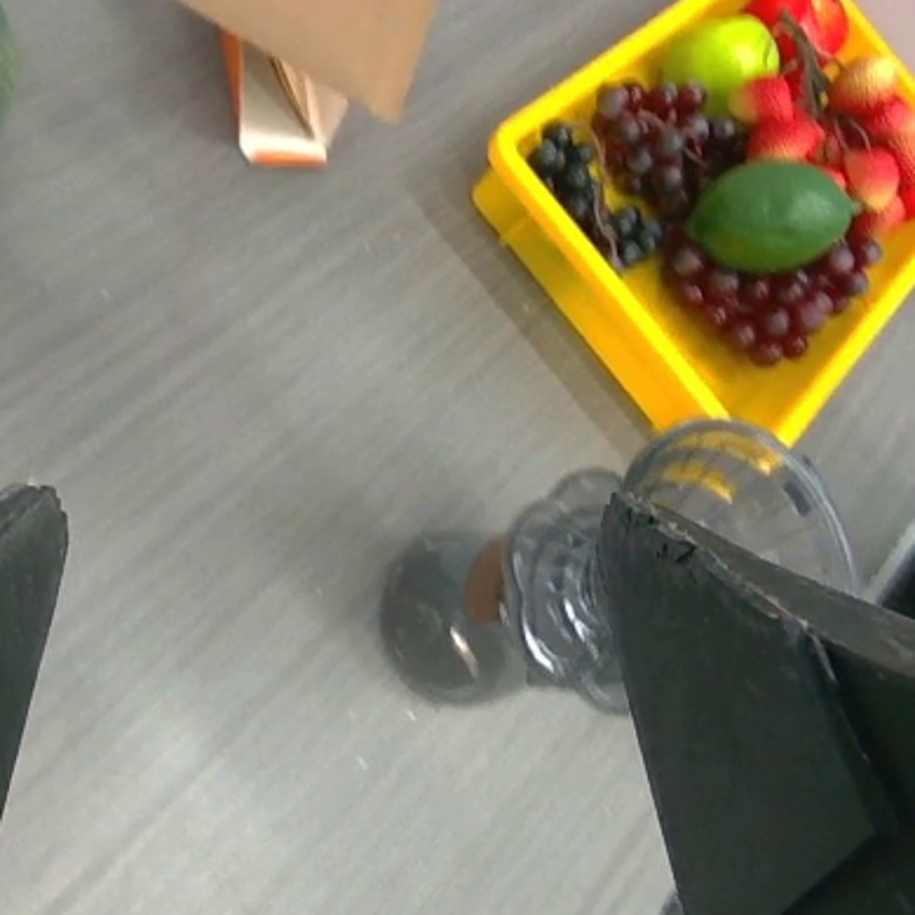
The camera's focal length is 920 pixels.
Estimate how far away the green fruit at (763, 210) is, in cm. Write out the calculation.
Physical size ≈ 7.0 cm
Opposite edges: (728, 174), (812, 259)
Apparent size = sqrt((812 - 728)^2 + (259 - 174)^2) = 120 px
Distance from the camera = focal length * physical size / apparent size = 920 * 7.0 / 120 = 53.7 cm
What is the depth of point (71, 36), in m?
0.51
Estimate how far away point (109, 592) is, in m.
0.43
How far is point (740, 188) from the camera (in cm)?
53.9
